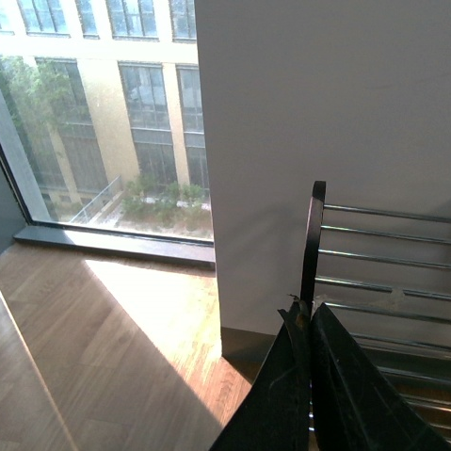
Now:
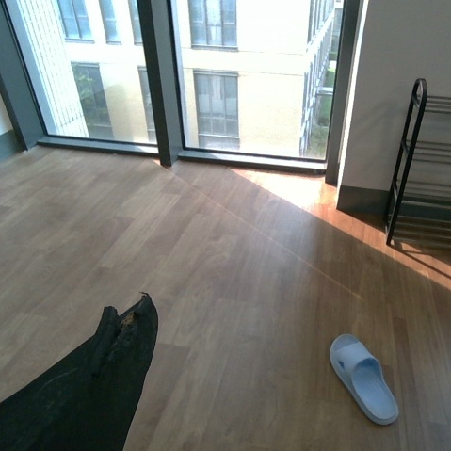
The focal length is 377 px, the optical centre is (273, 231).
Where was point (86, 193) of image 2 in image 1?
hidden
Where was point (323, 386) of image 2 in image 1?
hidden
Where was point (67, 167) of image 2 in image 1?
hidden
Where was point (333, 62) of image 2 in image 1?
hidden
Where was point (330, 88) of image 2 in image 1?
hidden
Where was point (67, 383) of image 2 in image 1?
on the gripper
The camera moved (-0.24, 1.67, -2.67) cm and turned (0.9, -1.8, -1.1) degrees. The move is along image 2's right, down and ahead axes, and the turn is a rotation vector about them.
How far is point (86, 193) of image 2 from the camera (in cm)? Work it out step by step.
Same point in image 1: hidden, so can't triangulate
Depth ≈ 156.9 cm
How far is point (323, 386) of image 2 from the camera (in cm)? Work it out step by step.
Same point in image 1: hidden, so can't triangulate
Depth ≈ 85.7 cm
